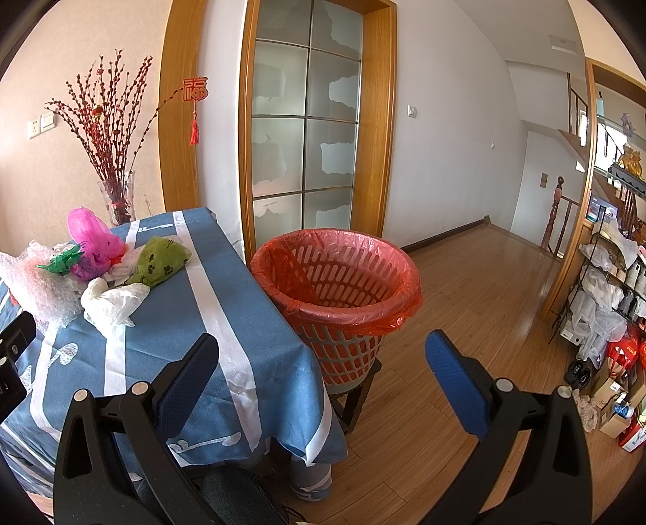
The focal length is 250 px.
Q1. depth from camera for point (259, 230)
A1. Roughly 158.4 centimeters from the viewpoint.

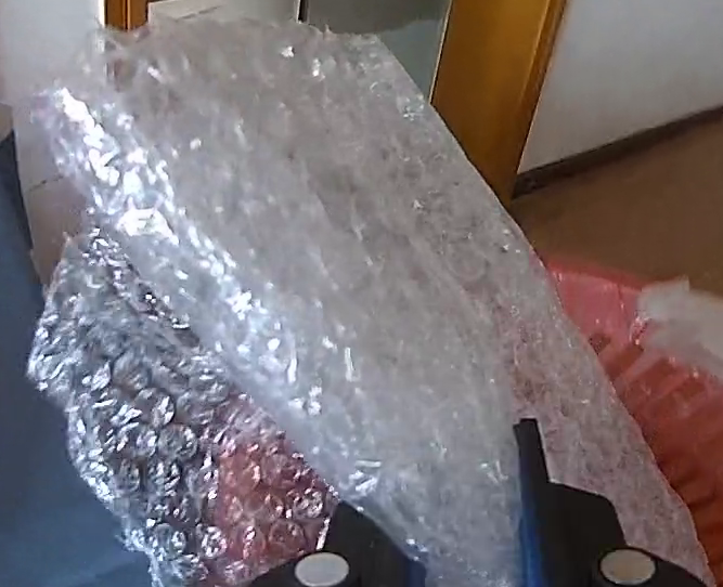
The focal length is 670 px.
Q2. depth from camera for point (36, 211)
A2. Roughly 91.9 centimeters from the viewpoint.

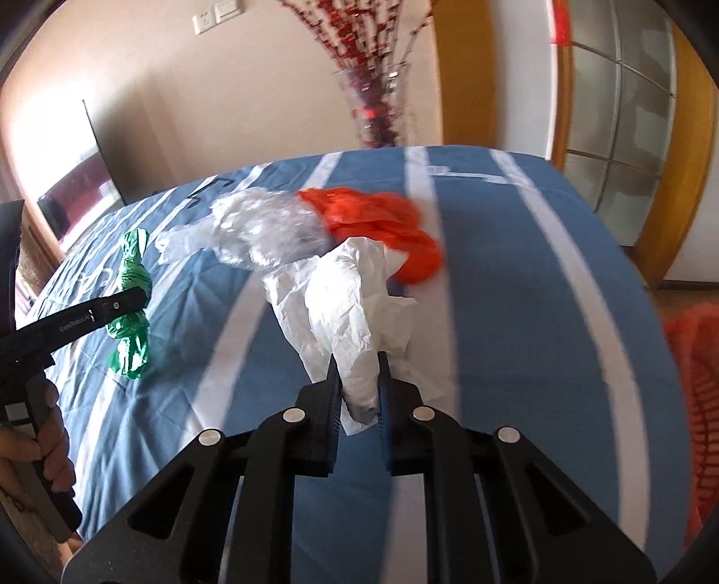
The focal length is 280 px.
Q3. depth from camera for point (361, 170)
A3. Roughly 34.5 centimeters from the viewpoint.

